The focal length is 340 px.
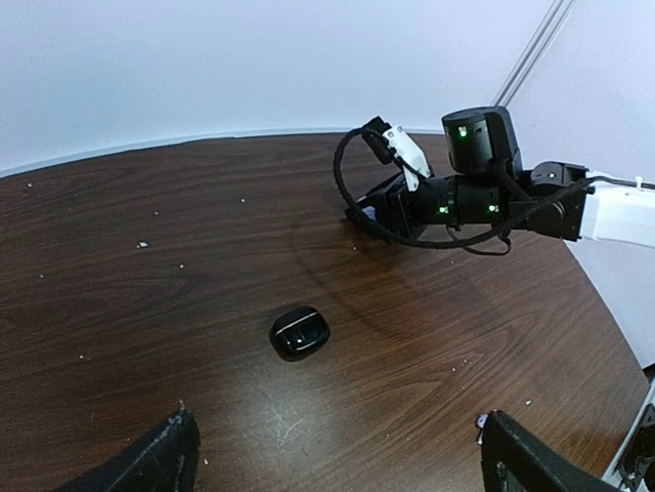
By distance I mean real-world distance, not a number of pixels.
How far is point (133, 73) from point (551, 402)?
2.345 ft

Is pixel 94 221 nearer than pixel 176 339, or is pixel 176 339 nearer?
pixel 176 339

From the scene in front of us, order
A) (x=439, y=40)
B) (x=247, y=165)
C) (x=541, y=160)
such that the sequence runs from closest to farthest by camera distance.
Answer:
(x=247, y=165) → (x=439, y=40) → (x=541, y=160)

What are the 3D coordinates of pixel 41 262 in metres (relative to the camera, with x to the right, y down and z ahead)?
(-0.330, 0.008, 0.288)

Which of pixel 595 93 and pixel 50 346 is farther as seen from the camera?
pixel 595 93

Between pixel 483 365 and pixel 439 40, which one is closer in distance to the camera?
pixel 483 365

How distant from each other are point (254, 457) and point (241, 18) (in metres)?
0.503

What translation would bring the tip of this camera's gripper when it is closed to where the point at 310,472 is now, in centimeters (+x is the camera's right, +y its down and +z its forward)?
(-2.5, 13.9, 17.3)

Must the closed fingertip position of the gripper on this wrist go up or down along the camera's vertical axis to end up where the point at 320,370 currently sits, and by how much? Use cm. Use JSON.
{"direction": "down", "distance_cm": 6.0}

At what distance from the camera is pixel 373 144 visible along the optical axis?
1.232 ft

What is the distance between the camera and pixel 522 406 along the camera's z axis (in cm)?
36.6

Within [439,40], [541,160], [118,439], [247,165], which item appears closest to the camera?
[118,439]

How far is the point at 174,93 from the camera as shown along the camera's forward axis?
1.359 ft

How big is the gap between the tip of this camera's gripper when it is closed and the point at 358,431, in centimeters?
23.9

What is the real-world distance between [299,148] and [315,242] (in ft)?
0.616

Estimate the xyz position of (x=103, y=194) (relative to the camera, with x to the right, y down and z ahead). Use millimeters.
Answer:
(-296, -78, 365)

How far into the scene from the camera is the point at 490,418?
0.089 meters

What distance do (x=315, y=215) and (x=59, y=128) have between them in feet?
1.291

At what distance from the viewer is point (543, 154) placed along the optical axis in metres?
0.683

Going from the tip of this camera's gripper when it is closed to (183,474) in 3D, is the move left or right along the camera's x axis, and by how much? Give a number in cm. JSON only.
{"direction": "left", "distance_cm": 4.6}

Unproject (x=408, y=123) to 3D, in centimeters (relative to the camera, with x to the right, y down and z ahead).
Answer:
(15.2, -28.0, 68.4)

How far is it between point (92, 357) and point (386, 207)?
34.8cm

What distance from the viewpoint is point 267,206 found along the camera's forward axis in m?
0.432

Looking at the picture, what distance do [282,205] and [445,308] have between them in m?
0.248

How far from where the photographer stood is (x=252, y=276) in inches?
14.42

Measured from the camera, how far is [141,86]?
379mm

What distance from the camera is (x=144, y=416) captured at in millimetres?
249
